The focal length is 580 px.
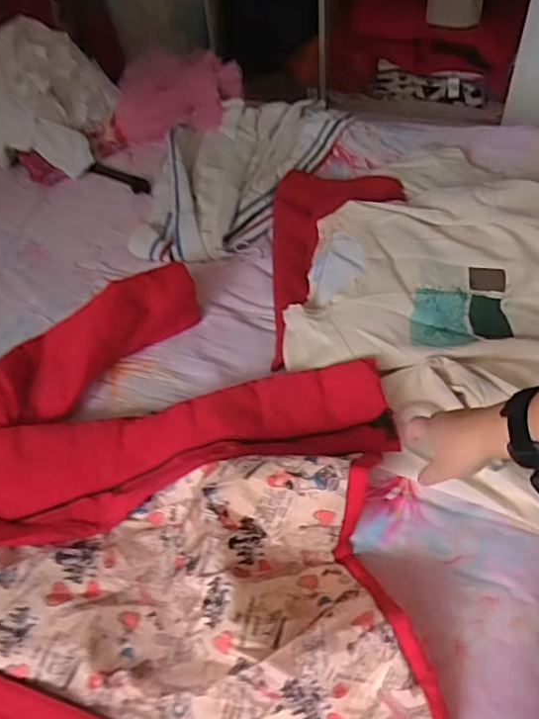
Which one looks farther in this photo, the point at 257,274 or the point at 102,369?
the point at 257,274

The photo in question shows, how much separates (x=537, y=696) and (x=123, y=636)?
464 millimetres

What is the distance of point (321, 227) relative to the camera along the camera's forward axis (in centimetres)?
104.1

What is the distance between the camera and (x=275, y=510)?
685 mm

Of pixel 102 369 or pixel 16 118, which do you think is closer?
pixel 102 369

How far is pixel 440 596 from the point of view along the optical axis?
2.204 feet

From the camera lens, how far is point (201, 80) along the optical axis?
128.8 cm

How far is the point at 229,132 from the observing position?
131.0 centimetres

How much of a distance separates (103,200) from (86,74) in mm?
278

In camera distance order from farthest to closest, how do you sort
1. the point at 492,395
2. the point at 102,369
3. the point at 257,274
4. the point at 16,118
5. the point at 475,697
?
the point at 16,118 → the point at 257,274 → the point at 102,369 → the point at 492,395 → the point at 475,697

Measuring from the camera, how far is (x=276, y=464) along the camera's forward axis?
692 millimetres

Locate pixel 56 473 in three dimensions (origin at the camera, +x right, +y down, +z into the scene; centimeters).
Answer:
(-29.0, 15.5, 79.1)

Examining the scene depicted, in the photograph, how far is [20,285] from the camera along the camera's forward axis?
109.6 centimetres

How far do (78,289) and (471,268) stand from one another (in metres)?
0.696

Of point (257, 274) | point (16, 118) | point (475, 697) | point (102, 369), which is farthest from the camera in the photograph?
point (16, 118)

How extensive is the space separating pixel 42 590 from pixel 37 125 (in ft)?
3.080

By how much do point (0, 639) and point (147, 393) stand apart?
0.389m

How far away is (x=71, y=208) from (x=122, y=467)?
0.655m

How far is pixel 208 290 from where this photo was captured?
1050 mm

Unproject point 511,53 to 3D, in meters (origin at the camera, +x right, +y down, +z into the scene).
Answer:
(0.840, -1.057, 2.033)

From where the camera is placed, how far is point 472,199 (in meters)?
0.996

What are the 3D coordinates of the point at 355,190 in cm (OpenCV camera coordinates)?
(16.7, -32.8, 113.5)

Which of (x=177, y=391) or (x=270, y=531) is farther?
(x=177, y=391)
